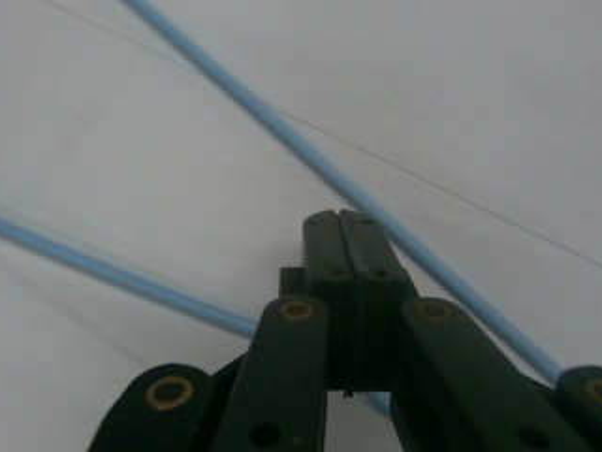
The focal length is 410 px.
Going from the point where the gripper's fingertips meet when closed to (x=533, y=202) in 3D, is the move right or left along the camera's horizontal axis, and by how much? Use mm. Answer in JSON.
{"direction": "right", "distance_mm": 63}

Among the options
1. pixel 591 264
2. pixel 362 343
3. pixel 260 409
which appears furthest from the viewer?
pixel 591 264

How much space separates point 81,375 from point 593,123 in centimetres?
18.0

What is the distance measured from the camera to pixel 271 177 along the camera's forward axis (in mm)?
136

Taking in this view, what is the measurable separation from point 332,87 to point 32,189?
0.364 feet

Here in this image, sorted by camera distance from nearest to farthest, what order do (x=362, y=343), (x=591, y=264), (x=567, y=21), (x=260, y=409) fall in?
(x=260, y=409) < (x=362, y=343) < (x=591, y=264) < (x=567, y=21)

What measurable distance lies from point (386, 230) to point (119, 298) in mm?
88

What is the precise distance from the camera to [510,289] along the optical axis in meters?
0.12

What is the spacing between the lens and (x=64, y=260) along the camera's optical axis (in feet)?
0.44

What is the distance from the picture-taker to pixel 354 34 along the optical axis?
0.485 ft

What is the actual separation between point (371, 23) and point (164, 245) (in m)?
0.11

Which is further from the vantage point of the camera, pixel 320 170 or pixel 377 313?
pixel 320 170

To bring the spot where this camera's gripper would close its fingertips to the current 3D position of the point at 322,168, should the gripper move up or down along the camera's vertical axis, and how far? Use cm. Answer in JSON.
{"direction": "up", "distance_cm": 2.5}

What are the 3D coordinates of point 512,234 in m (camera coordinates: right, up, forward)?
(0.065, -0.003, 0.124)

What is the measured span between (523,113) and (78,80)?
160 millimetres

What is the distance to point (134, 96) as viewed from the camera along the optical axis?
149 mm

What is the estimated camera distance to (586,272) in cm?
12.0

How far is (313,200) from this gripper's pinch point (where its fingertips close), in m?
0.03

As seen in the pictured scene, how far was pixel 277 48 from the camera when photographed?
14.9 cm

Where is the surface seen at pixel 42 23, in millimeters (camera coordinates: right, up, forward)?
(-103, 81, 161)

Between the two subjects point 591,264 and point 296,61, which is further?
point 296,61

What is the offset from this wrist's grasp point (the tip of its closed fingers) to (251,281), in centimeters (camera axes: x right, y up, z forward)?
(-2.4, -1.1, 1.5)

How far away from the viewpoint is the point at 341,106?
14.1 centimetres

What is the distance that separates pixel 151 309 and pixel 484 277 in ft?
0.34

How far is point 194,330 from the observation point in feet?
0.41

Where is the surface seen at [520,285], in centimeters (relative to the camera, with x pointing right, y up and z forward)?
(6.5, -1.7, 12.0)
